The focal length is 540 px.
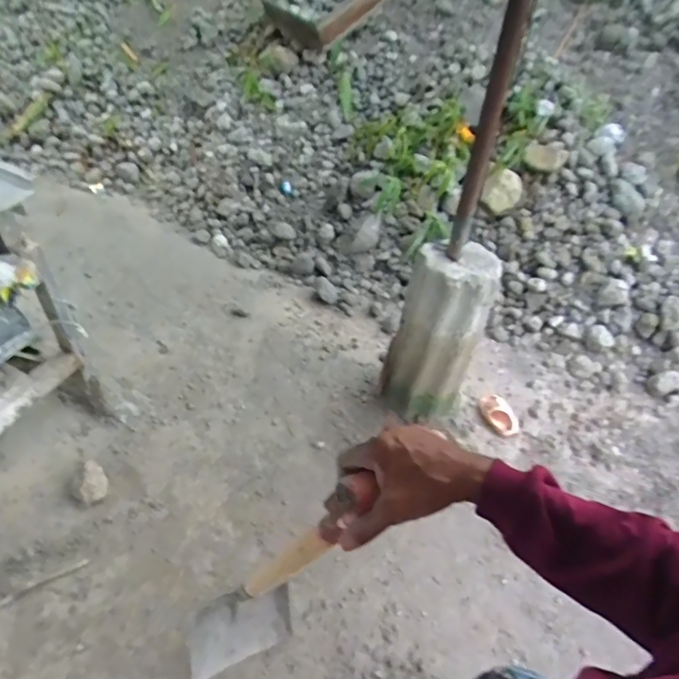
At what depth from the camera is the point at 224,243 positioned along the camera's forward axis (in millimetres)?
2429

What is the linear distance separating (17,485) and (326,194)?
5.300 feet

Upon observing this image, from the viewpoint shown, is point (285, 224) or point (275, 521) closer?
point (275, 521)

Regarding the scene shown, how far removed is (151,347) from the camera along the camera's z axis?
1.98 meters

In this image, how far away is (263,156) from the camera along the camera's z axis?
249.9cm

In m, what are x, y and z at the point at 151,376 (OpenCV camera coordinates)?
(-0.664, 0.130, 1.905)

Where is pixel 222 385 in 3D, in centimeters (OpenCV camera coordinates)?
(-40.8, 16.1, 187.7)

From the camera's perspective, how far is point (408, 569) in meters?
1.46

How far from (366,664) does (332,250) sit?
5.110 feet

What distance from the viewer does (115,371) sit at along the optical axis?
1.93m

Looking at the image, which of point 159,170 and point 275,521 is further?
point 159,170

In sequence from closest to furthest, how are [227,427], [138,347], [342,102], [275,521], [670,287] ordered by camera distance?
1. [275,521]
2. [227,427]
3. [138,347]
4. [670,287]
5. [342,102]

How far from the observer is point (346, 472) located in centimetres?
50.0

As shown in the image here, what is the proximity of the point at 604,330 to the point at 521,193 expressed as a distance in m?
0.66

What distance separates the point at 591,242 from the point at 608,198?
0.763ft

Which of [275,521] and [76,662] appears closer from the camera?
[76,662]

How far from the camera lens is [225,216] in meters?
2.47

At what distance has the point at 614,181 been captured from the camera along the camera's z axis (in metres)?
2.34

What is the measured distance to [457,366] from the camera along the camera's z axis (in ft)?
5.37

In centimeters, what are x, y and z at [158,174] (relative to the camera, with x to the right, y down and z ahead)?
(-91.2, -83.1, 271.0)

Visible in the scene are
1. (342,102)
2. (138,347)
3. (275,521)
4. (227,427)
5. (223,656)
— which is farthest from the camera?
(342,102)

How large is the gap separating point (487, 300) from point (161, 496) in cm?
108.6

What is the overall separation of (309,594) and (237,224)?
1.64 meters
